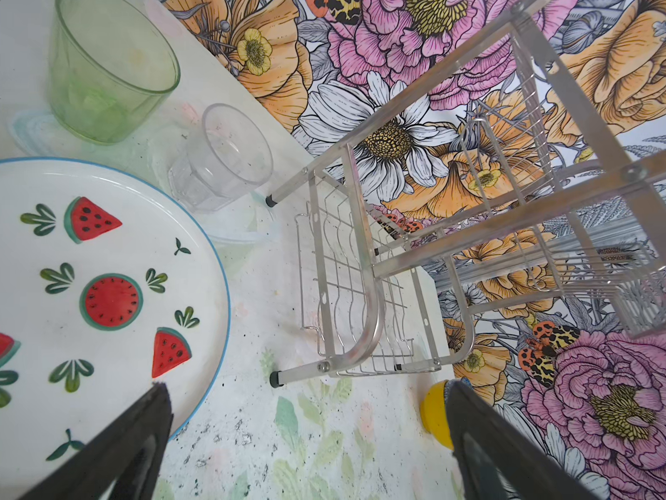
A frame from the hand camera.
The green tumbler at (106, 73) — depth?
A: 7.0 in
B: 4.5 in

A

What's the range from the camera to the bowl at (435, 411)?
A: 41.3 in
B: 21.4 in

B

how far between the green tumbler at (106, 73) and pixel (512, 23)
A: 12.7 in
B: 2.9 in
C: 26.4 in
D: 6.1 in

A

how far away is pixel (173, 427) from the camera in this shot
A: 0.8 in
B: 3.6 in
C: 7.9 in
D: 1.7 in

C

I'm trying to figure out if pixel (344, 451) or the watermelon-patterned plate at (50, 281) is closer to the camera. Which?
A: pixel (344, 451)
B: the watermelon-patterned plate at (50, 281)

B

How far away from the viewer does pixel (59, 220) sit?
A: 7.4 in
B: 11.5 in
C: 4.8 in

A

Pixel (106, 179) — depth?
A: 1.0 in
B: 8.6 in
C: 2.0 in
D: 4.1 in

B

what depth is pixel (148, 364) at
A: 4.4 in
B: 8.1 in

B

